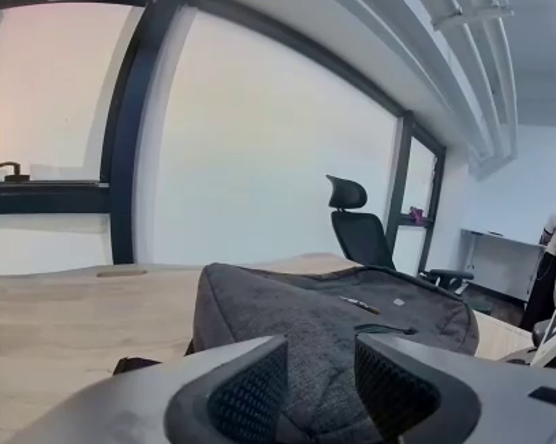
Comparing the point at (465, 250) with the point at (189, 220), the nearer to the camera is the point at (189, 220).
Seen from the camera, the point at (463, 198) lies at a depth of 1627 mm.
The real-world distance between the point at (455, 321) and the point at (463, 198) is approximately 2195 mm.
